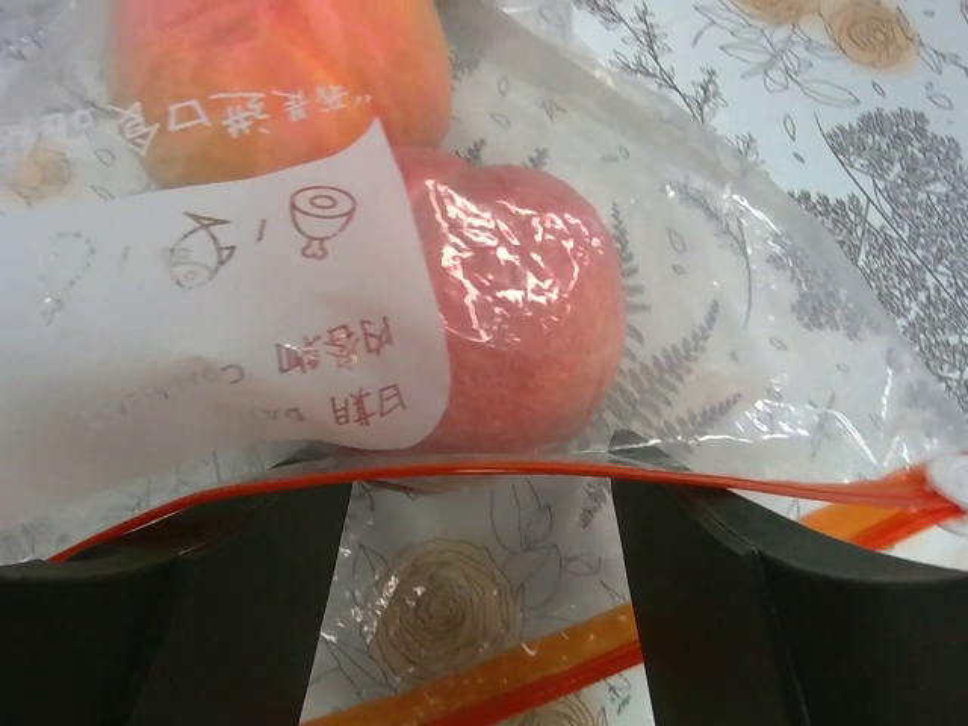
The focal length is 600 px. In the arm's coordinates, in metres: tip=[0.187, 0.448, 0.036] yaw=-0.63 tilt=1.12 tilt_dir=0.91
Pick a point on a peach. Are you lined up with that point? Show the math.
Peach: at (253, 86)
Spot straight below the gripper: (475, 453)
Offset right in the picture ≈ -0.046 m
Offset up in the picture ≈ 0.062 m
Picture right, in the arm's axes = (cos(yaw), sin(yaw)) = (cos(-0.63), sin(-0.63)) = (0.808, -0.589)
Picture up, in the arm's axes = (-sin(yaw), cos(yaw)) = (0.589, 0.808)
Move = offset right × picture right + offset up × picture up = -0.046 × (0.808, -0.589) + 0.062 × (0.589, 0.808) = (-0.001, 0.077) m
New position = tip + move = (0.187, 0.448) + (-0.001, 0.077) = (0.186, 0.525) m
Length of the move = √((-0.001)² + 0.077²) = 0.077 m
Lined up (within 0.02 m)? 0.077 ≥ 0.02, so no
